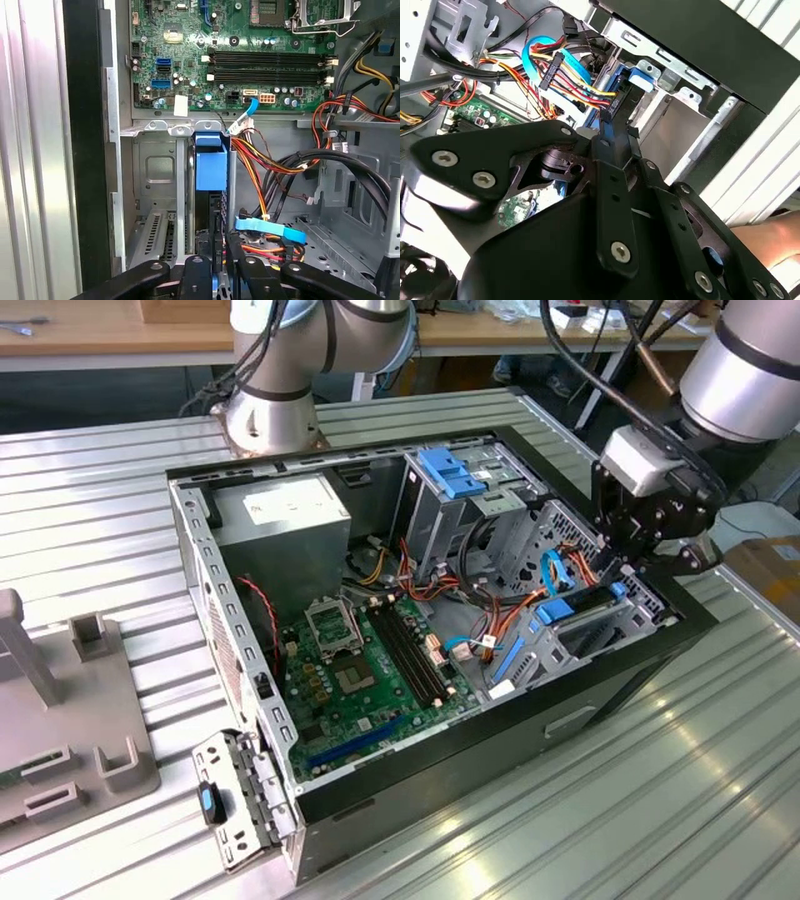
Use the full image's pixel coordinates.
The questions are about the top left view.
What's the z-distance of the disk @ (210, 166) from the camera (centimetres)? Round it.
Around 17 centimetres
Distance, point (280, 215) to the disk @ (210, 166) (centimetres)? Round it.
Around 22 centimetres
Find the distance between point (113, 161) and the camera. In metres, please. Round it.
Around 0.16 metres
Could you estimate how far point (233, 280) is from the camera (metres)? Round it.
Around 0.11 metres
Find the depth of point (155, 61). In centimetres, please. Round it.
Around 29 centimetres
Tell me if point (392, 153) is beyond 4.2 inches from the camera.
Yes
